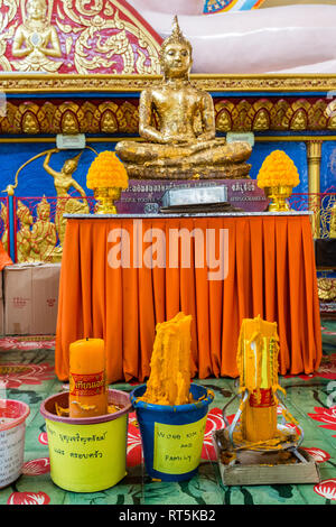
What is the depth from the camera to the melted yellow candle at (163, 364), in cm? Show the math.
Edges: (179, 312), (178, 405)
Physical size across the line of sight ≈ 25.1 cm
Size in the image = √((179 - 178)² + (405 - 312)²) = 93 px
Focal length ≈ 450 px
Distance = focal length × physical size / size in the image = 450 × 25.1 / 93 = 121.5 cm
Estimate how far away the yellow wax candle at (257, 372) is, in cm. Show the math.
Edges: (257, 316), (257, 442)
Physical size across the line of sight ≈ 33.8 cm
Size in the image = 442 - 316 = 126 px
Distance = focal length × physical size / size in the image = 450 × 33.8 / 126 = 120.7 cm
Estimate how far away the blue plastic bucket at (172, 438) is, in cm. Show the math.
Edges: (191, 383), (191, 476)
Physical size across the line of sight ≈ 24.7 cm
Size in the image = 476 - 383 = 93 px
Distance = focal length × physical size / size in the image = 450 × 24.7 / 93 = 119.5 cm
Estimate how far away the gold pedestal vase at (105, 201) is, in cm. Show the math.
Edges: (93, 192), (121, 192)
Physical size across the line of sight ≈ 14.0 cm
Size in the image = 121 - 93 = 28 px
Distance = focal length × physical size / size in the image = 450 × 14.0 / 28 = 225.0 cm
